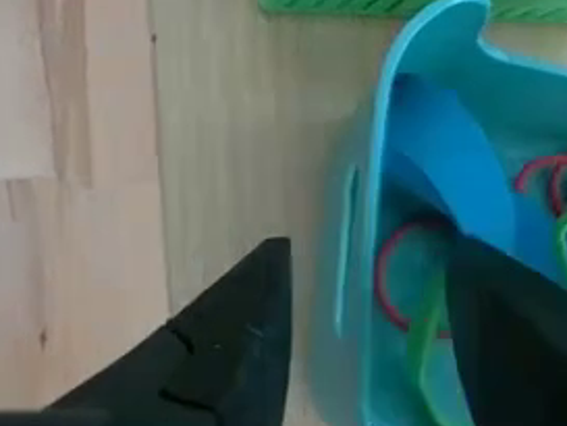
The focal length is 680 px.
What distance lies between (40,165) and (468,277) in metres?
0.247

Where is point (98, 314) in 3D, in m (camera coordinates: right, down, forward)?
(-0.079, 0.043, 0.301)

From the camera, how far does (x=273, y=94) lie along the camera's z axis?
0.338 meters

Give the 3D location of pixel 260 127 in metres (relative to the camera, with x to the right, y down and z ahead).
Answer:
(-0.011, -0.042, 0.333)

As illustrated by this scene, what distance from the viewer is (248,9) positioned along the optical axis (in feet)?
1.114

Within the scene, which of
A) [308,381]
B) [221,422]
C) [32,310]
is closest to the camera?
[221,422]

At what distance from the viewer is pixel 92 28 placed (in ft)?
1.041

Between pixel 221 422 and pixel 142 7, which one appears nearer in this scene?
pixel 221 422

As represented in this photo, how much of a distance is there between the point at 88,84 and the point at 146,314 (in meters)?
0.108

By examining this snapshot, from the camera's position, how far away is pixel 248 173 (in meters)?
0.329

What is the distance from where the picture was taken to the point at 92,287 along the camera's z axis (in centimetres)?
30.2

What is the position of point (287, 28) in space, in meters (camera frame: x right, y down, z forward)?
(0.002, -0.095, 0.344)

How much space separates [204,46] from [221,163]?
0.059 m

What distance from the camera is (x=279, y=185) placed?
33.2 cm

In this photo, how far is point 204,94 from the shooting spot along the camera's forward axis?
0.328 m

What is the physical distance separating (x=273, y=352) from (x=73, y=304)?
9.24 inches

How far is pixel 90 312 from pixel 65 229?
37 mm

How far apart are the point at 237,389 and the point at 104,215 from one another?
25.4 cm

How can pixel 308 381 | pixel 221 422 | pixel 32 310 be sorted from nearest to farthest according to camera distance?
pixel 221 422 → pixel 32 310 → pixel 308 381

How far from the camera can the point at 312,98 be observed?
1.126 feet

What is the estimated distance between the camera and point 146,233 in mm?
312

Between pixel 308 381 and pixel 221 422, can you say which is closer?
pixel 221 422
